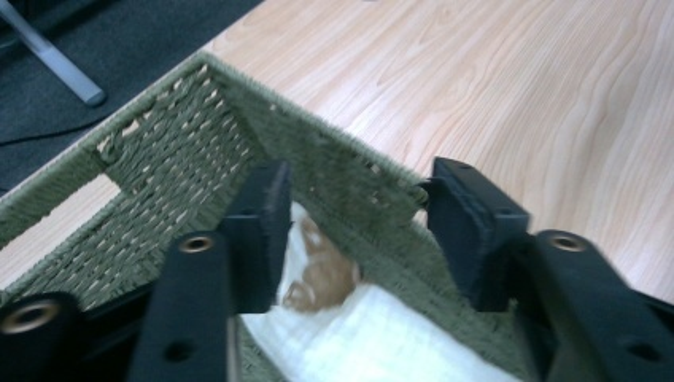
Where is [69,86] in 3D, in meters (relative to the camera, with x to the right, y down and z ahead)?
(-0.957, -0.373, 1.221)

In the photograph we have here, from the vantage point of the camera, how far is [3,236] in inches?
6.33

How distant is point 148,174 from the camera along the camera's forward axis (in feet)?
0.707

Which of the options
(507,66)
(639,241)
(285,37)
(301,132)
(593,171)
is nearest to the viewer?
(301,132)

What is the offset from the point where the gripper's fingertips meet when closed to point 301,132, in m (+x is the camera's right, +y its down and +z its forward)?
(-0.029, -0.034, 0.077)

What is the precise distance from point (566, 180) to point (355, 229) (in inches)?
7.32

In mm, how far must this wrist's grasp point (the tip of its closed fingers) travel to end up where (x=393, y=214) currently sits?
86

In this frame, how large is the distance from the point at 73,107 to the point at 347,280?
141.4 centimetres

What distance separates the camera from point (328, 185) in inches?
9.08

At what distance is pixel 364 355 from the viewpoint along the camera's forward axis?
0.232 metres

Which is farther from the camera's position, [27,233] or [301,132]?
[27,233]

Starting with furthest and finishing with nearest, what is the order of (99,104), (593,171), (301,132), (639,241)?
1. (99,104)
2. (593,171)
3. (639,241)
4. (301,132)

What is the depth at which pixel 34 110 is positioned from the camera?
4.036ft

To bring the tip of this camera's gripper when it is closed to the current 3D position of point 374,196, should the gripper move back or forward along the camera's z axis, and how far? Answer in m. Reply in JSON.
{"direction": "forward", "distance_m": 0.082}

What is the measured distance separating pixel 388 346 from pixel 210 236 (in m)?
0.195

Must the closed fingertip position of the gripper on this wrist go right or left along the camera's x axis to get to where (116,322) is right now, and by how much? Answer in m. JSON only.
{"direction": "left", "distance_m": 0.053}

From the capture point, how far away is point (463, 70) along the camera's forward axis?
349 mm

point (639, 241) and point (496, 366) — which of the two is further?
point (639, 241)

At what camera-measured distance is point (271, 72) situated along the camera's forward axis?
354 millimetres

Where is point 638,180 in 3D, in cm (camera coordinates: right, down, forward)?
(25.3, -0.9, 28.8)

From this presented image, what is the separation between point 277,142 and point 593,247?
0.189 metres

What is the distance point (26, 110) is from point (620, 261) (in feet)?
5.528

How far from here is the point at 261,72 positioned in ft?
1.164

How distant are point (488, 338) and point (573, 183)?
6.17 inches

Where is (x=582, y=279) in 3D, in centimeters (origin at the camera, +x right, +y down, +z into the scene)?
(4.5, 1.6, 6.2)

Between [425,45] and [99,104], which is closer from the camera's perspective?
[425,45]

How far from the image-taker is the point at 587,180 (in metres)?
0.289
